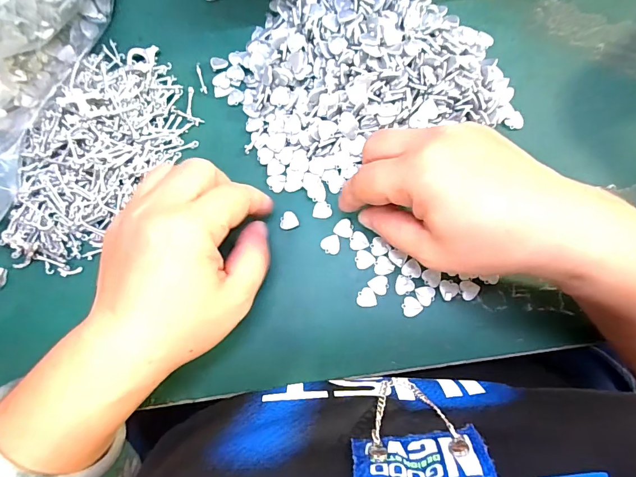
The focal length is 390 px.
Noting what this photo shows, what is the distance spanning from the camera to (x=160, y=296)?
179 mm

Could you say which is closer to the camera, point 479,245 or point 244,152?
point 479,245

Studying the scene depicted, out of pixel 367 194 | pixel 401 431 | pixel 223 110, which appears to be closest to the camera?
pixel 401 431

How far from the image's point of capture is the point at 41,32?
249 millimetres

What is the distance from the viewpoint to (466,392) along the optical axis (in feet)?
0.665

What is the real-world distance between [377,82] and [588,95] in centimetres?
15.0

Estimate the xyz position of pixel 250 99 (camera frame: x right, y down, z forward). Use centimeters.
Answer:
(-4.7, -9.6, 26.8)

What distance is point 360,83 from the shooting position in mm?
246

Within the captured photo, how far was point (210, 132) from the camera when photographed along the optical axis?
0.881 ft

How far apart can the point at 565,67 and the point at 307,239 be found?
218 millimetres

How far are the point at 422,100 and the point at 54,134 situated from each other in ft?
0.775

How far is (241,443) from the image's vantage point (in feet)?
0.534

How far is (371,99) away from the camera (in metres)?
0.246

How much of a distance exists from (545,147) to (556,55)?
0.232 ft

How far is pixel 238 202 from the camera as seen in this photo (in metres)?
0.203

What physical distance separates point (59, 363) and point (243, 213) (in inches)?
4.49

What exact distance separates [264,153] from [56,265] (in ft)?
0.498

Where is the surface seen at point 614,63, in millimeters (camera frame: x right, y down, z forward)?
(209, -123, 273)

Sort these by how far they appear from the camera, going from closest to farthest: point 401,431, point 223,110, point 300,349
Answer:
point 401,431 < point 300,349 < point 223,110

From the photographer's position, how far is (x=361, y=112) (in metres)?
0.246

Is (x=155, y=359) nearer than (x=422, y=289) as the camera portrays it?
Yes

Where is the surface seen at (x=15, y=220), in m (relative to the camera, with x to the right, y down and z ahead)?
(-0.194, -0.011, 0.250)

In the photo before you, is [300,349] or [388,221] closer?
[388,221]
